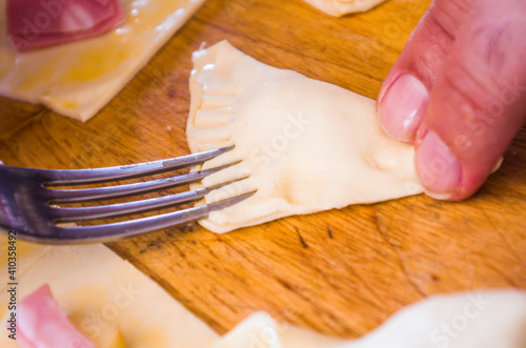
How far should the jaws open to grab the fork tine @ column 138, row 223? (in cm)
Roughly 0.3 centimeters.

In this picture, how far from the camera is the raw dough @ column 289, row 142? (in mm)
Roughly 147 millimeters.

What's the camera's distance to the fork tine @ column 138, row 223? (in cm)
Roughly 14.0 centimeters.

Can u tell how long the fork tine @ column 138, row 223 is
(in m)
Roughly 0.044 meters.

